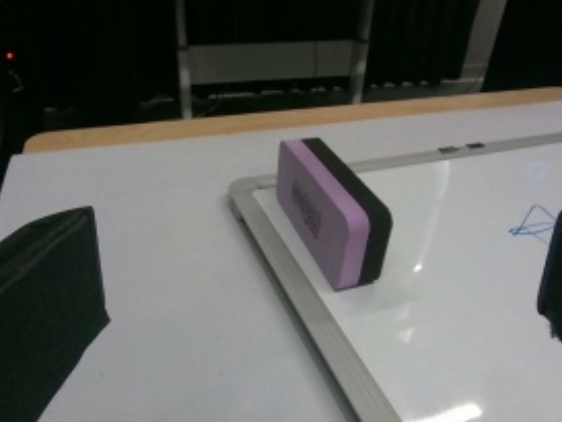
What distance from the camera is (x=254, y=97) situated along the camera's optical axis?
2176 millimetres

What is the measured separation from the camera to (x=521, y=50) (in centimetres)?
137.0

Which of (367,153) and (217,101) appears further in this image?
(217,101)

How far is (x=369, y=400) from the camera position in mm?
201

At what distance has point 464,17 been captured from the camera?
2.391 metres

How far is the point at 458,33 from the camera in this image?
2.438 m

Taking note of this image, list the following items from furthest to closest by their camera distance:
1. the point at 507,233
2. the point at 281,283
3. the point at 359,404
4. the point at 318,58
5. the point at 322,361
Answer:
1. the point at 318,58
2. the point at 507,233
3. the point at 281,283
4. the point at 322,361
5. the point at 359,404

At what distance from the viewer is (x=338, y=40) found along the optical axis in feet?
6.418

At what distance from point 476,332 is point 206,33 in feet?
6.447

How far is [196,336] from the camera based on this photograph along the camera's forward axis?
23.8 cm

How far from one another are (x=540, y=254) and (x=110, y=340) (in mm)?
275

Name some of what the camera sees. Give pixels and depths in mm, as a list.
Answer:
- eraser (334, 211): 247 mm

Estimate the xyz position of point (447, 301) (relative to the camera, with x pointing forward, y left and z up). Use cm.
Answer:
(25.9, -9.6, -5.2)

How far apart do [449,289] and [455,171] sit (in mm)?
158

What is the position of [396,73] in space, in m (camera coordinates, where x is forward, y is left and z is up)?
(2.512, -0.649, 0.777)

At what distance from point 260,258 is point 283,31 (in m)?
1.907

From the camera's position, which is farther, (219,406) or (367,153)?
(367,153)

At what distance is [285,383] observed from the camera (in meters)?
0.216
